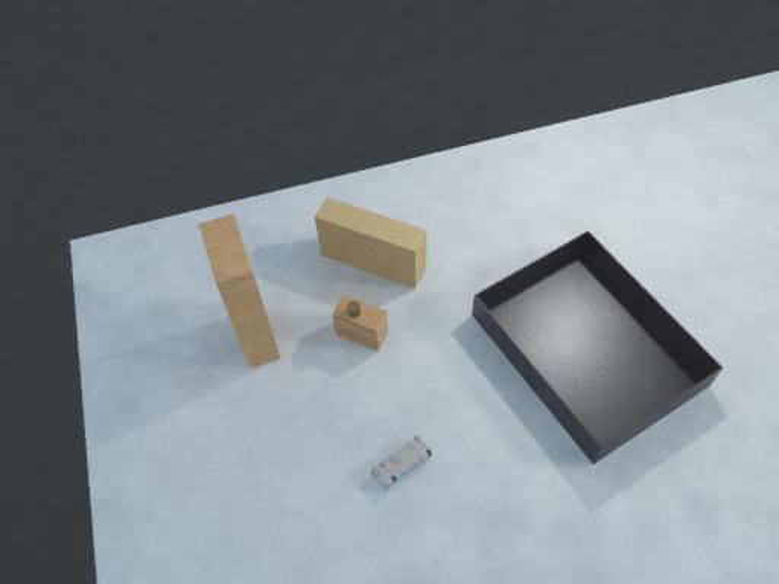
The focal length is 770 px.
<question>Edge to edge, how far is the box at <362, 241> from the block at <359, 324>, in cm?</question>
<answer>8.0cm.</answer>
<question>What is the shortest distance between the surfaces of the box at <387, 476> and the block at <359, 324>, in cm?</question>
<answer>13.9cm.</answer>
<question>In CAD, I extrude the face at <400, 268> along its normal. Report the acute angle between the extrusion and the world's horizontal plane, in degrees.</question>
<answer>0 degrees.</answer>
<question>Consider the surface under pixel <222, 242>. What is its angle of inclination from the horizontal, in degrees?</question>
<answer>0 degrees.</answer>
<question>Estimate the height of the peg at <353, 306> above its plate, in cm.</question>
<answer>1.6cm.</answer>
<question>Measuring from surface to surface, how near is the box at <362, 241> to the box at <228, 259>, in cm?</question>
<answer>11.7cm.</answer>
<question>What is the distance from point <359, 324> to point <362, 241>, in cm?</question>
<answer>12.5cm.</answer>
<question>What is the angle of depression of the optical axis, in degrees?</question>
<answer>57 degrees.</answer>
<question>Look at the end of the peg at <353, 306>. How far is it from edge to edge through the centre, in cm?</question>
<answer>1.7cm.</answer>
